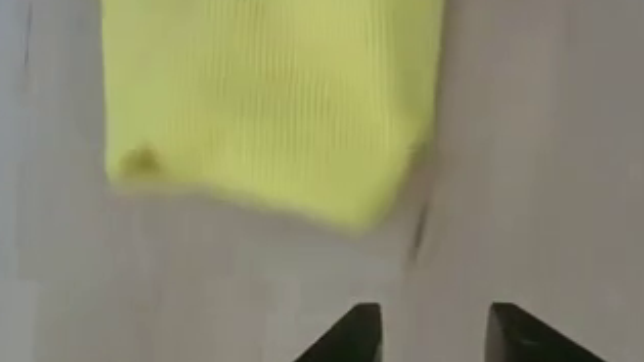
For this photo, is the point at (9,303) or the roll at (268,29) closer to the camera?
roll at (268,29)
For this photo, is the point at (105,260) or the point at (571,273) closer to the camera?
point at (571,273)
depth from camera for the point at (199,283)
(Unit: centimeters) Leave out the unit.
25.3
